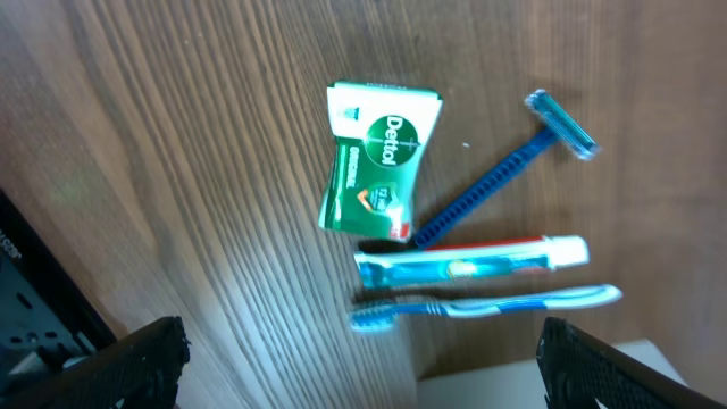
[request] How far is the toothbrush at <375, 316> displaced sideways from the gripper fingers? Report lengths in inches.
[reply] 0.3 inches to the right
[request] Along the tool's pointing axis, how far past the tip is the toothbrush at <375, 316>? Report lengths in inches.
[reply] 5.4 inches
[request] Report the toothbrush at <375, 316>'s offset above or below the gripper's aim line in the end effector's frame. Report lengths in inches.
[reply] 4.7 inches down
